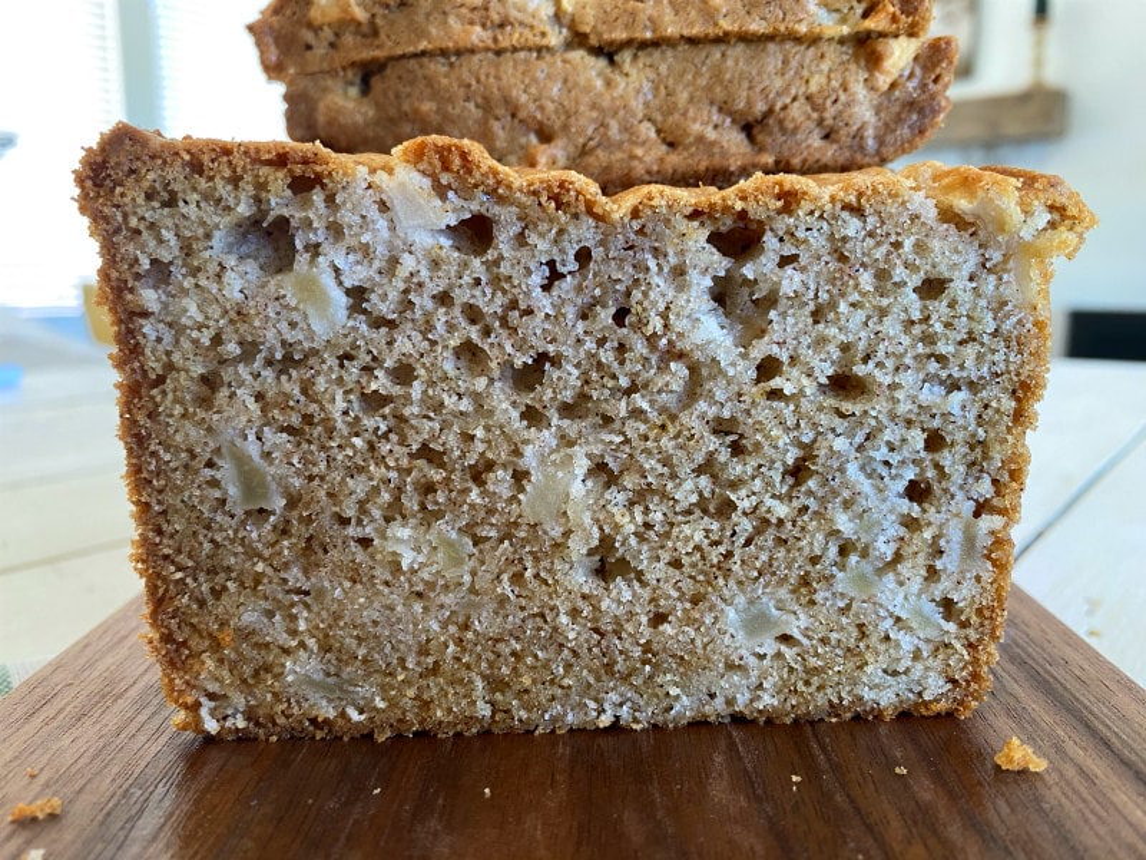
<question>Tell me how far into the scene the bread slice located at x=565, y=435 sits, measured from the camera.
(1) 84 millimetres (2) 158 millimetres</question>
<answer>2</answer>
